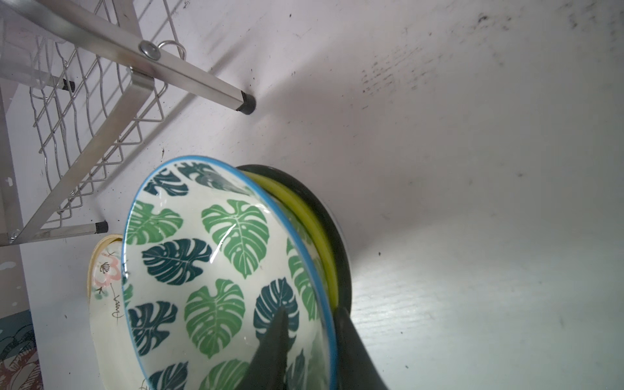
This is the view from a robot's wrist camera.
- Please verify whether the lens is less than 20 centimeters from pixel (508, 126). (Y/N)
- Y
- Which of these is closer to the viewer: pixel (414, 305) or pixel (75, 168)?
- Pixel (414, 305)
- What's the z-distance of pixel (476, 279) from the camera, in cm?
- About 12.6 centimeters
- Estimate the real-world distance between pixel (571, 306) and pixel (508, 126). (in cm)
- About 9.1 centimeters
